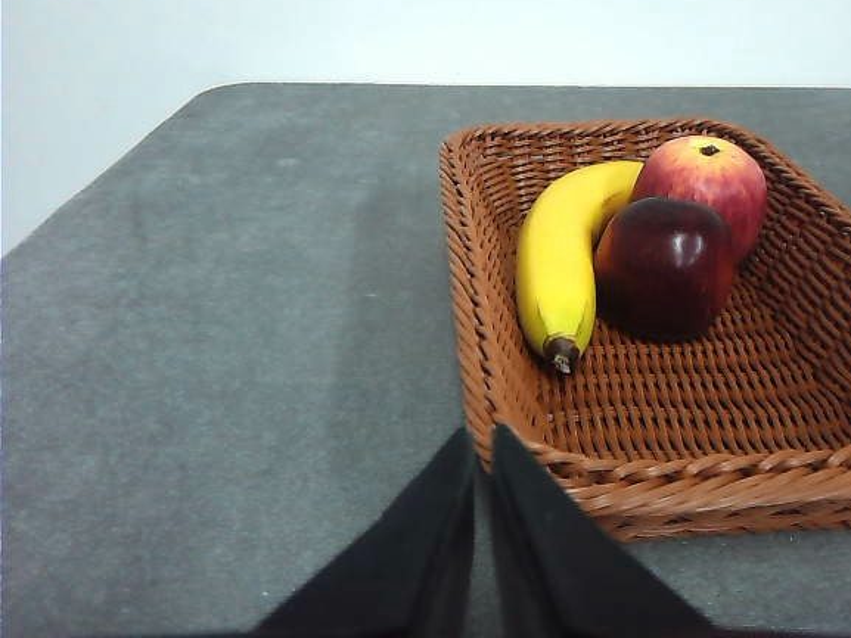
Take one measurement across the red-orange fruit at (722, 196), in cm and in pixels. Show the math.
Real size ≈ 6.9 cm
Edge pixels: (652, 151), (762, 222)
Size in the image = √((762 - 652)² + (222 - 151)²) = 131 px
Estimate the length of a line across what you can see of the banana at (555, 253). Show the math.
Real size ≈ 4.2 cm
Edge pixels: (517, 242), (592, 265)
Size in the image = √((592 - 517)² + (265 - 242)²) = 78 px
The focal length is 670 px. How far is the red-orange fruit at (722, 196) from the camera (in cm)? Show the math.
Depth = focal length × real size / size in the image = 670 × 6.9 / 131 = 35.3 cm
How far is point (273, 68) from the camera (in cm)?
71.6
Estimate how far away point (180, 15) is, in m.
0.682
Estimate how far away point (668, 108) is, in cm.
67.6
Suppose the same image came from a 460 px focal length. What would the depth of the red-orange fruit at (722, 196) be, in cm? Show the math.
Depth = focal length × real size / size in the image = 460 × 6.9 / 131 = 24.2 cm
